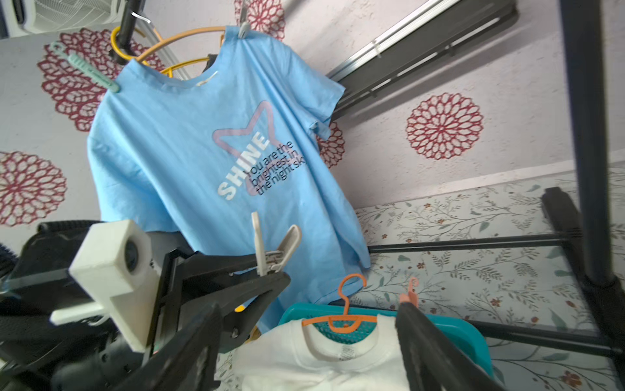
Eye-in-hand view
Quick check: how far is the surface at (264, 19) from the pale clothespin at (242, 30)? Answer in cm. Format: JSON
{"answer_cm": 25.2}
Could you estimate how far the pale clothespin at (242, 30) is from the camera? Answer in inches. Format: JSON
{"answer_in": 15.6}
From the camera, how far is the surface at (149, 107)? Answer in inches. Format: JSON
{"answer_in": 14.1}
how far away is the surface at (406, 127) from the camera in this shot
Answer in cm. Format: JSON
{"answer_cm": 60.1}
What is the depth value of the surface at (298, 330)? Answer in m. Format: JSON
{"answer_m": 0.404}
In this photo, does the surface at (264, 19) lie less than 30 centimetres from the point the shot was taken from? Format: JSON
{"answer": false}
